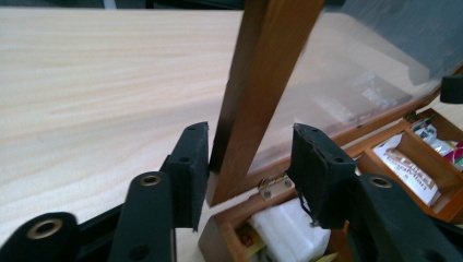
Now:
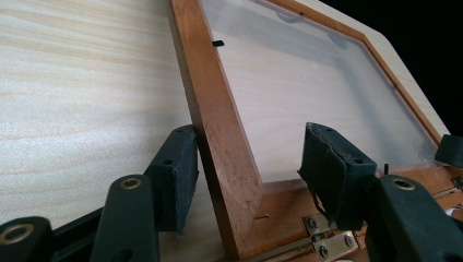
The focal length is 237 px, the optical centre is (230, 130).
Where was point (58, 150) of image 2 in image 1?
[104, 180]
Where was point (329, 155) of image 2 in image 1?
on the gripper
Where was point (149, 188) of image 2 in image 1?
on the gripper
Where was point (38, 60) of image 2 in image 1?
[78, 134]
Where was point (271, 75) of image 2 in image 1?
hidden
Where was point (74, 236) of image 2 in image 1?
on the gripper
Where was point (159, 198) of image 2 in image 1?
on the gripper
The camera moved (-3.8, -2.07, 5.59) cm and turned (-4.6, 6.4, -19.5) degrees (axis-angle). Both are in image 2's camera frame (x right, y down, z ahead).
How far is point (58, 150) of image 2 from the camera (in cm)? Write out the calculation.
In image 1: (104, 180)
Lens distortion: small
Without the rotation = (104, 180) rotated by (4.6, -6.4, 19.5) degrees = (62, 111)
Shift in y = 111 - 150 = -39 px
Pixels from centre = 111 - 130 = -19 px
Depth = (focal length · move down - pixels from centre · move ahead) / shift = (237 · (-2.07) - (-19) · 5.59) / (-39) = (-490.59 - (-106.21)) / (-39) = -384.38 / (-39) = 9.9 cm
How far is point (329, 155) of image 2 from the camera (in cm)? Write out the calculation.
In image 1: it moves with the camera, so can't triangulate
Estimated depth ≈ 8.0 cm
